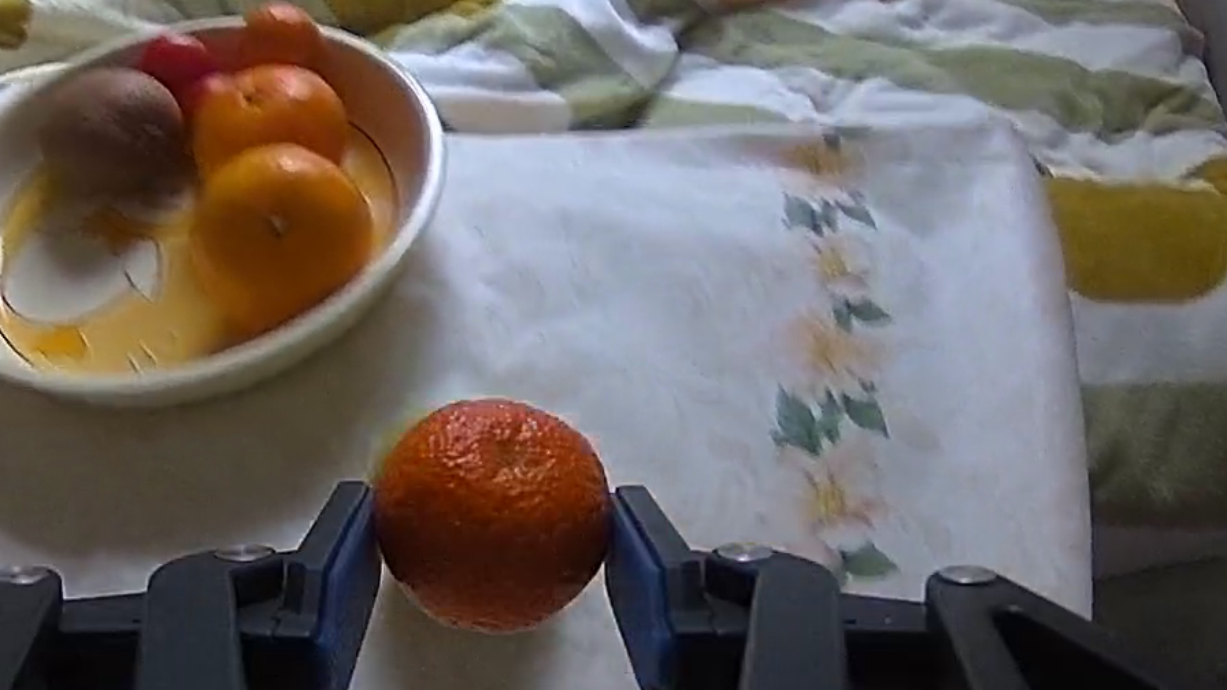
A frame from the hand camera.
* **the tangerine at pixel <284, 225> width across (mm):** 58
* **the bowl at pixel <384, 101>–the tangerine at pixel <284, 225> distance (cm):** 10.2
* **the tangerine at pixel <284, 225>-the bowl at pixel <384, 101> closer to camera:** tangerine
